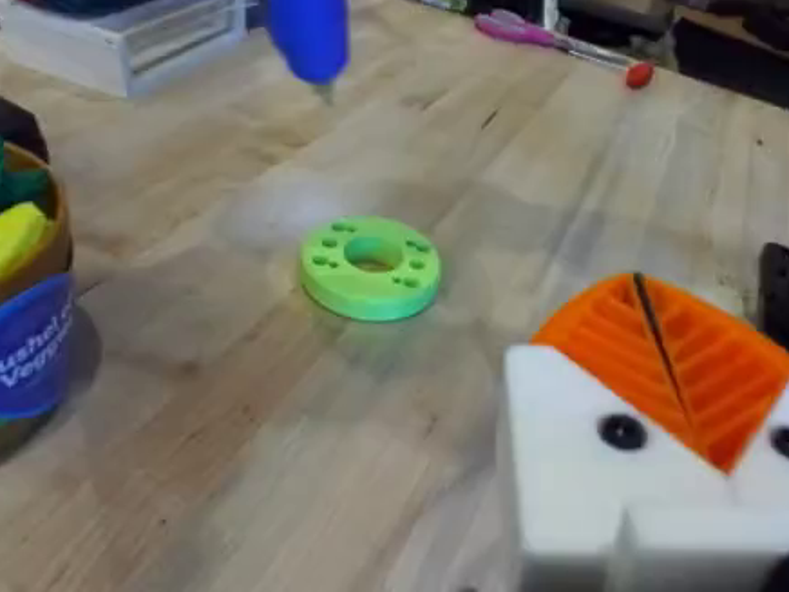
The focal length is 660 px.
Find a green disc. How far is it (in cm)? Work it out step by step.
Pixel: (370, 263)
Edge pixels: (301, 269), (438, 269)
Span in pixels = 438 - 301 = 137 px
True span ≈ 8.4 cm
Depth = focal length * true span / span in pixels = 660 * 8.4 / 137 = 40.5 cm
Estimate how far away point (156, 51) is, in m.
0.568
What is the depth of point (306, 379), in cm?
35.4
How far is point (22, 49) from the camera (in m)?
0.542
